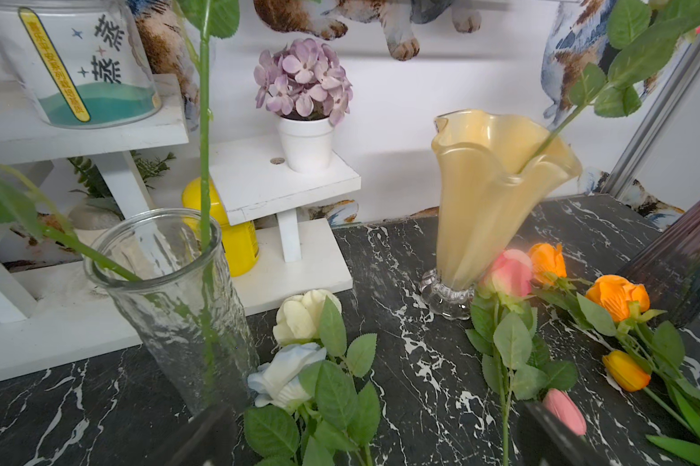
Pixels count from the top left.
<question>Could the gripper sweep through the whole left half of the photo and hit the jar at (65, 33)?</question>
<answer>Yes</answer>
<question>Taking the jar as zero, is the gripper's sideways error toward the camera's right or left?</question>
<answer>Right</answer>
